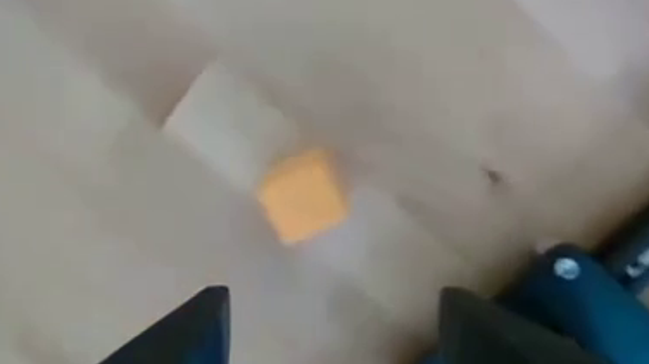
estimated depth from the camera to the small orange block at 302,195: 9.6 inches
